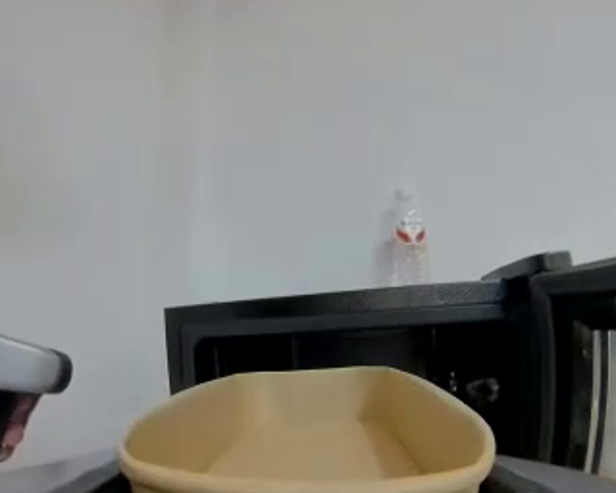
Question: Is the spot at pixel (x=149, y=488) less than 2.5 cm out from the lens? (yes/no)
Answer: No.

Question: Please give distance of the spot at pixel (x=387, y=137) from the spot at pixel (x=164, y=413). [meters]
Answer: I'd say 0.684 m.

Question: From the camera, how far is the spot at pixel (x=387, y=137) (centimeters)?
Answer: It's roughly 65.5 cm from the lens.

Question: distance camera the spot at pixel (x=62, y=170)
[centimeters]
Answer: Roughly 49.5 cm.

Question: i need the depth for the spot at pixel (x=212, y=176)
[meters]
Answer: It's roughly 0.747 m from the lens.

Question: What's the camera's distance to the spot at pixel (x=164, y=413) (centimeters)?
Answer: Approximately 9.4 cm.

